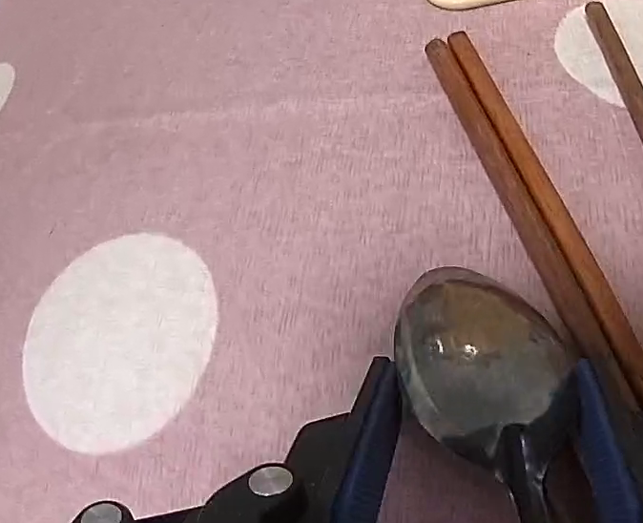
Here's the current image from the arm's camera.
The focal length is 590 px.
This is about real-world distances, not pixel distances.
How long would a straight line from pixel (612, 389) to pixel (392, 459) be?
4.6 cm
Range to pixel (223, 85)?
20.8 cm
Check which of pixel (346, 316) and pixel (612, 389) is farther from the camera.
pixel (346, 316)
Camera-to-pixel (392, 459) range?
11.3 cm
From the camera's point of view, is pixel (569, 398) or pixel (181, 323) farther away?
pixel (181, 323)
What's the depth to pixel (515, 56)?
18.1 cm
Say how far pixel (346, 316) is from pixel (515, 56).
10.6 cm
